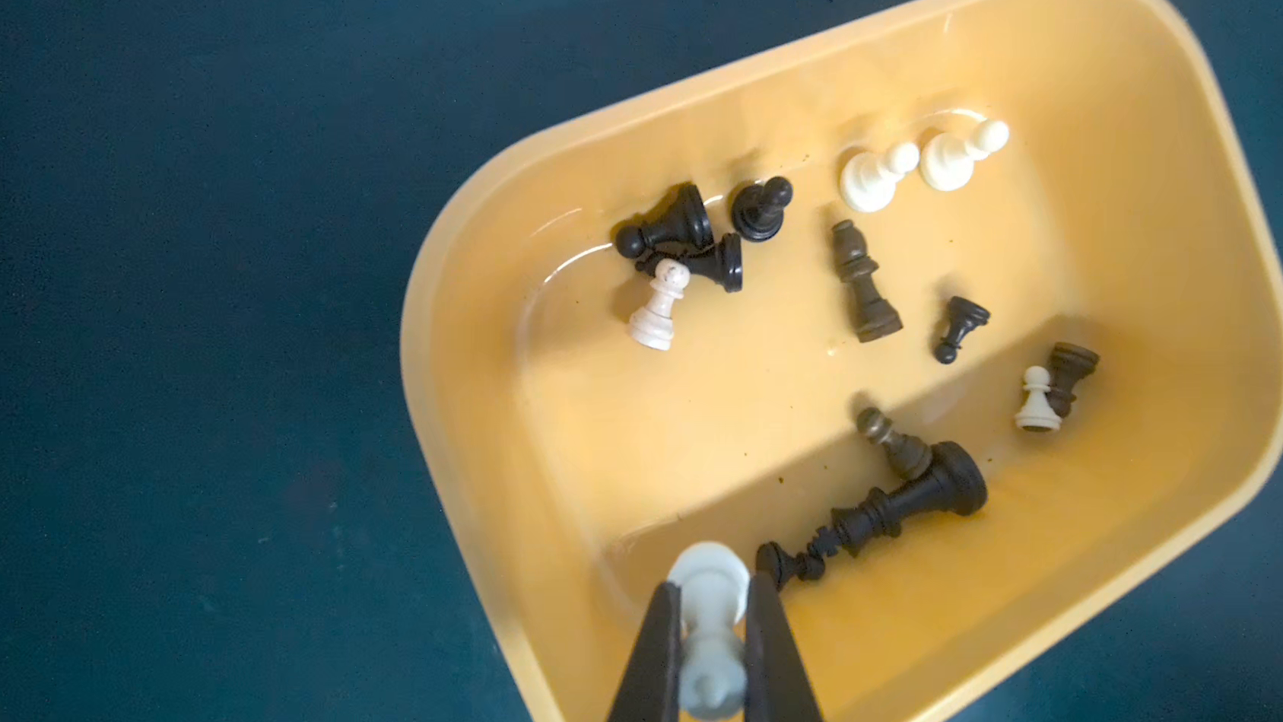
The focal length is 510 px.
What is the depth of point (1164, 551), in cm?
14.3
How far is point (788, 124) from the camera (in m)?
0.17
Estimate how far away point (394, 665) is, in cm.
16.3
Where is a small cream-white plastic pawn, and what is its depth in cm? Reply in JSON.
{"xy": [712, 645], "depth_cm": 8.1}
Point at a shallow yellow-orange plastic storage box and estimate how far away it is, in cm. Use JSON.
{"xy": [1168, 242], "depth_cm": 17.2}
